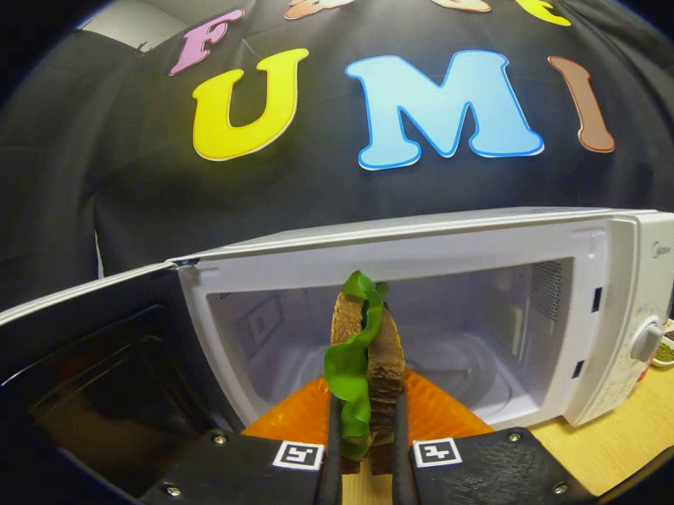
Operator: Next: depth of the spot at pixel [247, 90] minus depth of the spot at pixel [430, 113]. Tell me briefly.
Robot: Something like 3.4 in.
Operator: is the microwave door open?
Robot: Yes, the microwave door is open.
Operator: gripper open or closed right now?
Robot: Closed around an item
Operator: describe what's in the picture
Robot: A gripper holds brown bread-like pieces with a green leafy piece in front of a white microwave, with colorful letters on a black backdrop behind it.
Operator: whats closer to the camera the spot at pixel [489, 246] or the spot at pixel [485, 437]
Answer in a sentence.
Robot: The spot at pixel [485, 437] sits closer.
Operator: Of the point located at [292, 420] and the spot at pixel [283, 111], which sits deeper in the scene? Answer in a sentence.
Robot: The spot at pixel [283, 111] sits farther back.
